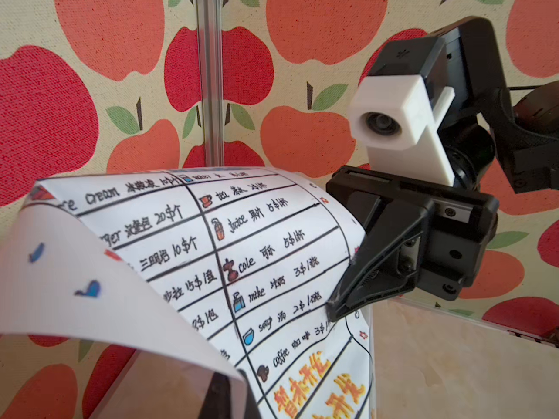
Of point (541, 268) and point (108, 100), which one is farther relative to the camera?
point (541, 268)

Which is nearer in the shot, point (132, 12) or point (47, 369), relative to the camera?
point (47, 369)

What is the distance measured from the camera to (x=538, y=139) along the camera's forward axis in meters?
0.219

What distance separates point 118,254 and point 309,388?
11.0 centimetres

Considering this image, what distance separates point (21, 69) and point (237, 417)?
35.9 centimetres

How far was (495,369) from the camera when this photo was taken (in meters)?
0.560

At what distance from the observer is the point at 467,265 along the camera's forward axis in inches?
7.49

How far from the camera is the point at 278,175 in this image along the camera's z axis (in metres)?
0.167

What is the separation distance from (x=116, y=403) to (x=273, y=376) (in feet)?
1.403

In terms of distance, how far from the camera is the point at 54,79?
292mm

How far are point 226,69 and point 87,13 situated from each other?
0.287 metres

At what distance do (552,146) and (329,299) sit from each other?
0.573 ft

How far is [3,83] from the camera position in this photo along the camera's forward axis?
0.795 feet

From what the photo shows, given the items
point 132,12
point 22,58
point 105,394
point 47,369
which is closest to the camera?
point 22,58

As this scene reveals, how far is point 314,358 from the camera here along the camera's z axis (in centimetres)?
15.2

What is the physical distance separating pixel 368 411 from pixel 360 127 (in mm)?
137

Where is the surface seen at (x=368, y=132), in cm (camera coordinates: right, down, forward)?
(4.5, -3.8, 16.6)

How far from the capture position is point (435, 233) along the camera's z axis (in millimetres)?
195

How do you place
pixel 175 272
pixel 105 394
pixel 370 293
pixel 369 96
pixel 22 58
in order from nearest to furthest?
pixel 175 272, pixel 369 96, pixel 370 293, pixel 22 58, pixel 105 394

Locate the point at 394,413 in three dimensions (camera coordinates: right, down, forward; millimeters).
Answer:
(168, 289, 472)

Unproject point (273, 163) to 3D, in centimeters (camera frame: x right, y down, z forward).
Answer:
(-1.9, -9.3, 64.7)

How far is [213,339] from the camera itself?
0.112 meters

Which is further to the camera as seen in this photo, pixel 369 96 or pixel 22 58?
pixel 22 58
